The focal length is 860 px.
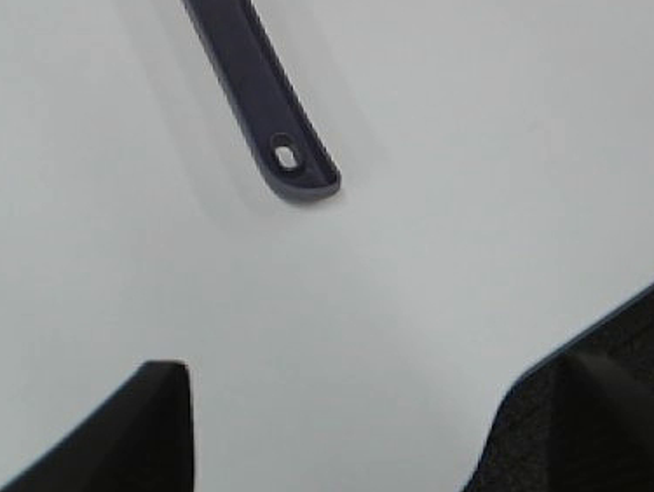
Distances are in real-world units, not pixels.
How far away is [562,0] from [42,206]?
0.863 feet

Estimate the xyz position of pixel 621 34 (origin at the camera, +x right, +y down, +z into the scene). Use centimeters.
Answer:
(14.3, -10.2, 40.7)

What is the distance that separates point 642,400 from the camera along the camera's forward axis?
102 mm

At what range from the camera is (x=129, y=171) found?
1.260 ft

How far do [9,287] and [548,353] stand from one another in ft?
0.73

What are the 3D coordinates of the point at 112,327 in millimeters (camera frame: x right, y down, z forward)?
(-86, 32, 355)

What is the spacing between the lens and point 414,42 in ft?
1.34

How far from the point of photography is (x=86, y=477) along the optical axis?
88mm

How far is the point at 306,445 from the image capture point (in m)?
0.33

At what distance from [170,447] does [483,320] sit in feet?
0.84

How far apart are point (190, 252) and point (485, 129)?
0.466ft

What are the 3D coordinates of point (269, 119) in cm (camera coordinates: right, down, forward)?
(-2.6, -5.7, 38.8)

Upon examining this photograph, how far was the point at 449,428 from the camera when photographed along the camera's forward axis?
1.093ft

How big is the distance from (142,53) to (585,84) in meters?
0.21

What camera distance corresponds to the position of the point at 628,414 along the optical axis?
9.8 cm

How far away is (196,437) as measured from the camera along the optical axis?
13.22 inches

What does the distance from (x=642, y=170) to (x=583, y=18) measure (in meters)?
0.09

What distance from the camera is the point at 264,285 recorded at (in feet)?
1.18

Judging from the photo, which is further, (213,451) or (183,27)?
(183,27)
